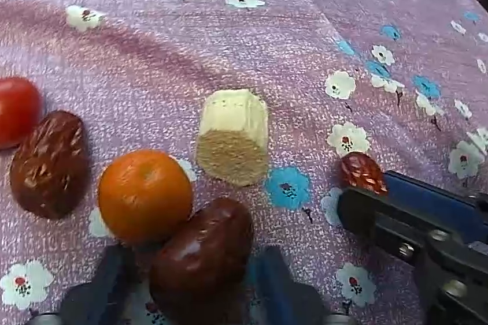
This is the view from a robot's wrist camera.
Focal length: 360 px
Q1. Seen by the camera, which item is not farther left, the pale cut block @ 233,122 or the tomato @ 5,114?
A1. the pale cut block

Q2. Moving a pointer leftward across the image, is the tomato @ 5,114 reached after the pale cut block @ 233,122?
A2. yes

